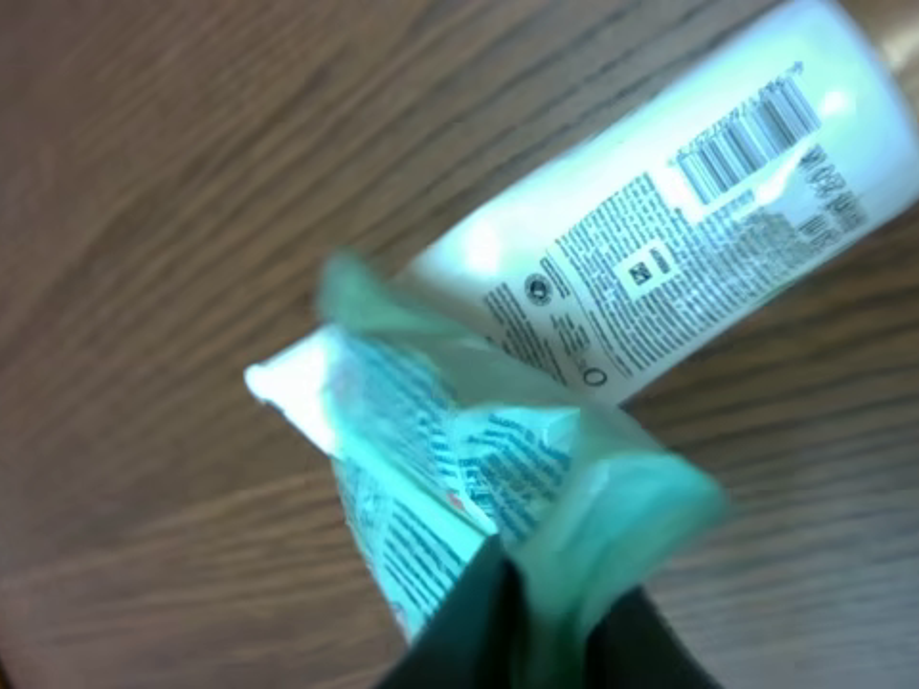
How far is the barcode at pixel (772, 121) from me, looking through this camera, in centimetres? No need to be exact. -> 12 centimetres
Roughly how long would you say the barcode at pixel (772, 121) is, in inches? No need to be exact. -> 1 inch
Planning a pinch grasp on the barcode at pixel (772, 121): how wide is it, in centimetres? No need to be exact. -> 1 centimetre
